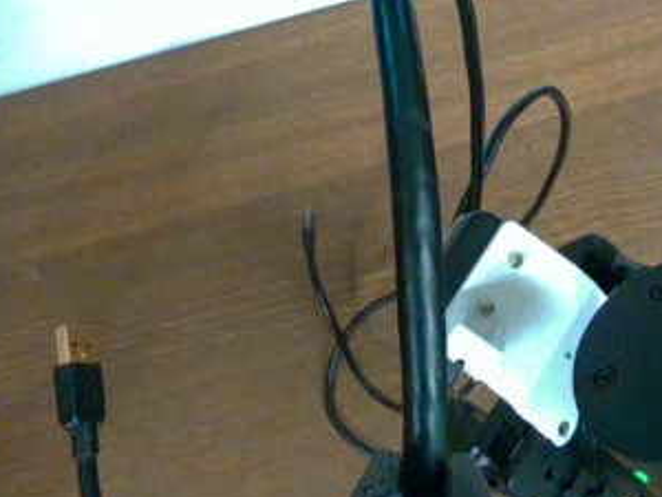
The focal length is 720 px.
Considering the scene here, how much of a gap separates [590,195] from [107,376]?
1.238 ft

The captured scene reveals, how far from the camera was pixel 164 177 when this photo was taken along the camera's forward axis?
58.7 cm

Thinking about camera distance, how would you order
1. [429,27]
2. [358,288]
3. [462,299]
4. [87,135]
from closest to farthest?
1. [462,299]
2. [358,288]
3. [429,27]
4. [87,135]

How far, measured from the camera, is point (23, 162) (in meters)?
0.618

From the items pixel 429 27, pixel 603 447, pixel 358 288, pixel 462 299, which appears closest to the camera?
pixel 603 447

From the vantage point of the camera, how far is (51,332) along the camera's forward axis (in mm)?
571

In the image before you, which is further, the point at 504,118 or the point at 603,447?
the point at 504,118

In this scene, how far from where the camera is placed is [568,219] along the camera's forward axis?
1.660 feet

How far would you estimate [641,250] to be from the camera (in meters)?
0.487

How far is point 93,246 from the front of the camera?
0.583m

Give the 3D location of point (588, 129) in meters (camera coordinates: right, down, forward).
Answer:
(0.195, -0.091, 0.521)

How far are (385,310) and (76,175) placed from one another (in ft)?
0.902

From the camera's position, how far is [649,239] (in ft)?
1.602

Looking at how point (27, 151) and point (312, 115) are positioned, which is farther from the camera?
point (27, 151)

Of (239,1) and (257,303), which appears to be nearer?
(257,303)

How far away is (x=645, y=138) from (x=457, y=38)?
0.168m

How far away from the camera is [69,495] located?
532 mm

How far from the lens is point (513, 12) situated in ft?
1.840

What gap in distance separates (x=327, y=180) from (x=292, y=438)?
0.629 ft

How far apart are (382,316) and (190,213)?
0.172 metres

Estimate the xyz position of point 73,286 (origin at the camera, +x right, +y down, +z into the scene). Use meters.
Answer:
(-0.192, 0.028, 0.578)

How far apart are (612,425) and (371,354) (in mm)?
356

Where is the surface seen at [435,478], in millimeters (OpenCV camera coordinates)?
(12, 27, 84)
